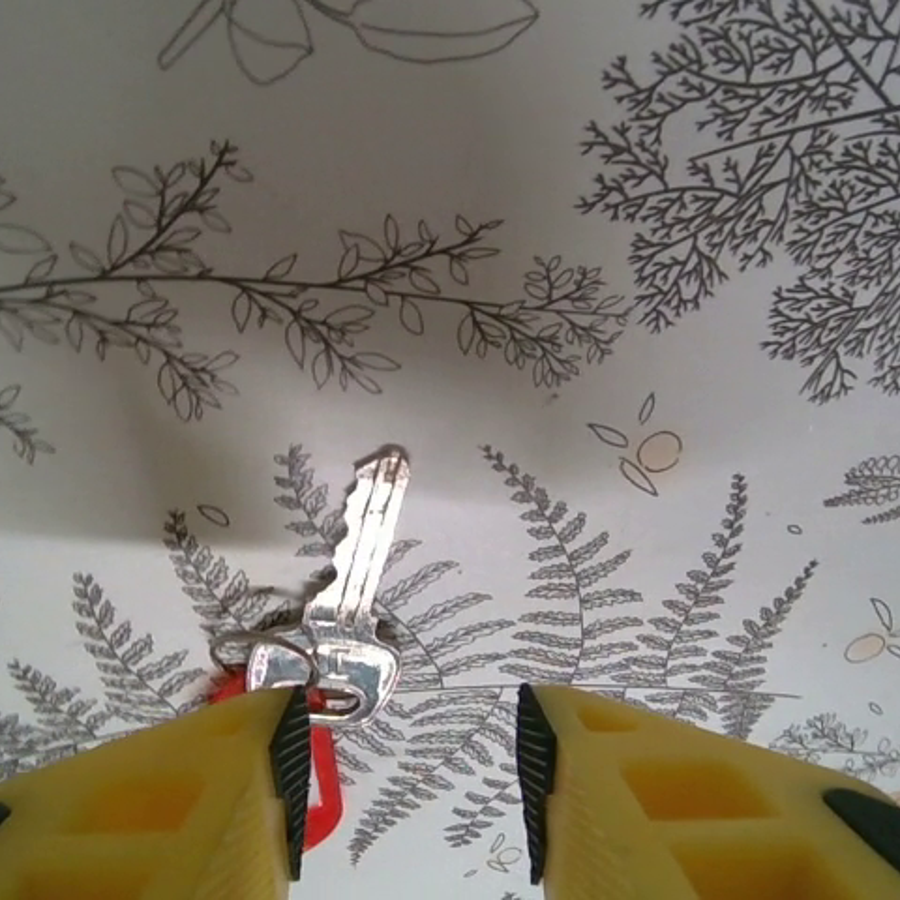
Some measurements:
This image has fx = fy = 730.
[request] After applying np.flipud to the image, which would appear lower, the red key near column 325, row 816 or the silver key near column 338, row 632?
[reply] the silver key
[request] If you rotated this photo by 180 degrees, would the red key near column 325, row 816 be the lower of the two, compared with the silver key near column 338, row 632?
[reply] no
